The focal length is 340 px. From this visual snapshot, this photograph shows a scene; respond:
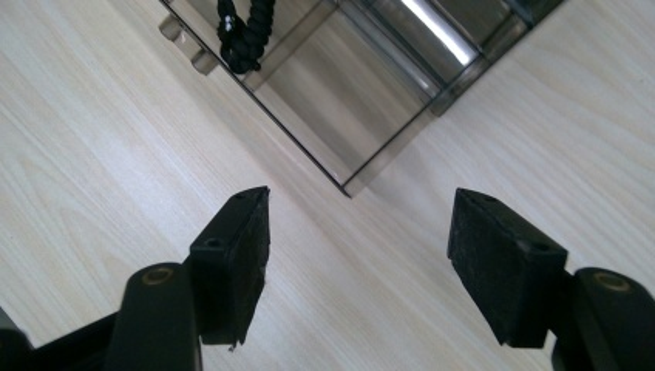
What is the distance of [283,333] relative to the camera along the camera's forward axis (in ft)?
0.671

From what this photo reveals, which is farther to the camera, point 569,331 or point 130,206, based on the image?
point 130,206

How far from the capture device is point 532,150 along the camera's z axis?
0.207 meters

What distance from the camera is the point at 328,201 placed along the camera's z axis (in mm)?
209

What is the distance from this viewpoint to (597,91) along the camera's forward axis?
207 millimetres

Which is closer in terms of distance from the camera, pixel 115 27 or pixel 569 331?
pixel 569 331

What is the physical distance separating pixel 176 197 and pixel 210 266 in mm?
161

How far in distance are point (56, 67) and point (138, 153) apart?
0.083 metres

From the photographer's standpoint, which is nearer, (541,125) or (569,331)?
(569,331)

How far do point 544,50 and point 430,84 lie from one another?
76 mm

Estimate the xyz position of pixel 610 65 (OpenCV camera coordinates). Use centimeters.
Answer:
(17.7, -7.4, 20.8)

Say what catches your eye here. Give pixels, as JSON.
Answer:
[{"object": "coiled black cord", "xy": [246, 31]}]

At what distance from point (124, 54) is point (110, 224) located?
0.368 feet

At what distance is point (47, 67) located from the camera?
22.2cm

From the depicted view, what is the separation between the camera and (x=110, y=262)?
0.211 meters

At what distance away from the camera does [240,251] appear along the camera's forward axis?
7.4 centimetres

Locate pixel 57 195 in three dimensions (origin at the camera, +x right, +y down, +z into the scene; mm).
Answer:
(-173, 7, 215)

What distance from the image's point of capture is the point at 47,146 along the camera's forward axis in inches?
8.55
